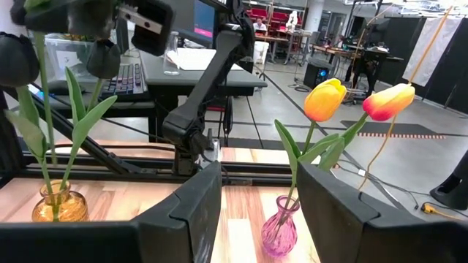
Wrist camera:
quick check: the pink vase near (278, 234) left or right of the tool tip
right

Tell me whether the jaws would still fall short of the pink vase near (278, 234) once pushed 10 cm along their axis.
Yes.

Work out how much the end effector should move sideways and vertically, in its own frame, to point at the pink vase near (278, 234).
Right: 5.9 cm / down: 24.3 cm.

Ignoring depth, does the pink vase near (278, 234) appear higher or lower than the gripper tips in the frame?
Lower.

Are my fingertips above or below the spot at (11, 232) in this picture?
Above.

